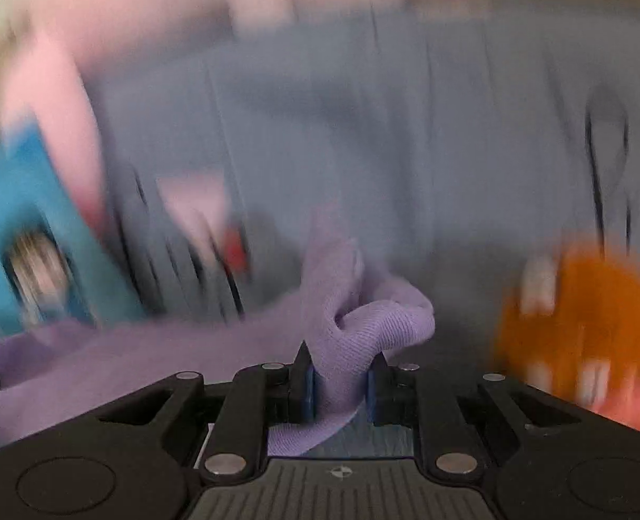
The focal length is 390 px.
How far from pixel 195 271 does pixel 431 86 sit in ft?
1.230

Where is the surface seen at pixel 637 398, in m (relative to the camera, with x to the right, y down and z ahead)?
(0.257, 0.115, 0.225)

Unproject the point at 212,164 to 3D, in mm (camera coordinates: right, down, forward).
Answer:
(-135, -119, 464)

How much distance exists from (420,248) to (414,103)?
16.2 cm

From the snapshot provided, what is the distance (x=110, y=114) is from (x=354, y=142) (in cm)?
36.3

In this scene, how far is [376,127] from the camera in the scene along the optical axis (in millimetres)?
403

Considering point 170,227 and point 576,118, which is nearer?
point 576,118

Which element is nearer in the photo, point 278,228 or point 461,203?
point 461,203

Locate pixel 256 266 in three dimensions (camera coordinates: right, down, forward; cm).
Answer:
(-7.9, 0.8, 48.4)

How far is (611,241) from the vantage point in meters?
0.378

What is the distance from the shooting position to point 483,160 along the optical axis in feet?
1.281

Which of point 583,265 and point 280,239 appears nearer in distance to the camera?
point 583,265

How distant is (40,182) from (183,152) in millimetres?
199

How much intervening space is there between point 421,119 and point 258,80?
0.631 ft

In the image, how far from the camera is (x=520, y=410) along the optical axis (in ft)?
0.228

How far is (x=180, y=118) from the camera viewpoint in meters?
0.458

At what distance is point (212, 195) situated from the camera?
475 millimetres

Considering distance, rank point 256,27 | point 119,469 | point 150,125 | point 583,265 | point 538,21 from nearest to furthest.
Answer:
point 119,469
point 583,265
point 538,21
point 256,27
point 150,125

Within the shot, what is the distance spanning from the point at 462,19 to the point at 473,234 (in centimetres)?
24.8

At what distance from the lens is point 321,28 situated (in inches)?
15.32

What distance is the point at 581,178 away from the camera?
37.0cm

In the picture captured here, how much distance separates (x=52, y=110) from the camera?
1.348 feet

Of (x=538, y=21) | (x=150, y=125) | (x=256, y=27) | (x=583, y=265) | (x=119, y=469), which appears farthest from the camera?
(x=150, y=125)
